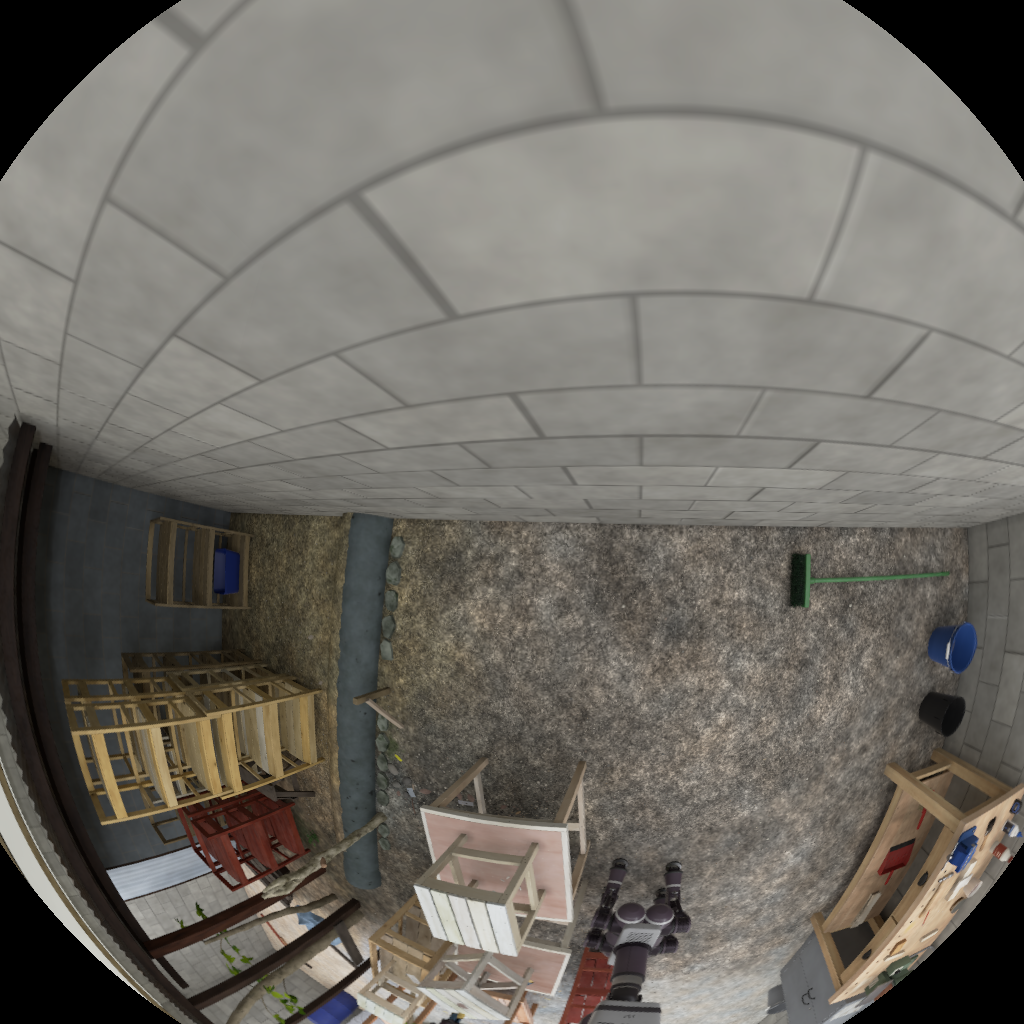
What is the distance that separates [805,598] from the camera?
4.520 feet

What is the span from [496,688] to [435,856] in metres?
1.002

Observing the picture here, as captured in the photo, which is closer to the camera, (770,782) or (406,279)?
(406,279)

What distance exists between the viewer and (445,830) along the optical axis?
1.173 metres

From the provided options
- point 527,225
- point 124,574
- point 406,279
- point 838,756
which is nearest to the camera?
point 527,225

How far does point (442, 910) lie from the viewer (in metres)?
0.725

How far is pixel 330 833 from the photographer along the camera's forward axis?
6.798ft

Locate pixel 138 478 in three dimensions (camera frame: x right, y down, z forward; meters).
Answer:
(-2.455, -0.220, 1.513)

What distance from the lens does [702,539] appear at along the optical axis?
1.677m

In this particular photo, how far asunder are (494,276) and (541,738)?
2.067 m

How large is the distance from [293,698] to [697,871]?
288.7 centimetres

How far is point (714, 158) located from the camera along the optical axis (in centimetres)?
14.4

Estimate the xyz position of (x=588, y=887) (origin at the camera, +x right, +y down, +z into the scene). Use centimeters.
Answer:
(48.5, 237.8, 141.6)

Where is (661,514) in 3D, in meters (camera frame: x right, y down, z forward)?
(0.643, 0.011, 1.493)

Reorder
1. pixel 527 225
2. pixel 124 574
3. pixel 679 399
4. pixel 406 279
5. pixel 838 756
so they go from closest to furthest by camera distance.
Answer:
pixel 527 225
pixel 406 279
pixel 679 399
pixel 838 756
pixel 124 574

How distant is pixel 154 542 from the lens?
2.235m

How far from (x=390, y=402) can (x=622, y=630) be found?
1.572m

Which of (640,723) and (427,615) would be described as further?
(427,615)

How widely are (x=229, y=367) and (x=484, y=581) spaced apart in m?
1.721

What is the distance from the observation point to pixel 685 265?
261 millimetres

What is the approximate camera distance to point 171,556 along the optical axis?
2011 mm

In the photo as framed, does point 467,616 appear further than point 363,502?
Yes

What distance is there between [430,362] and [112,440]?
142.9cm
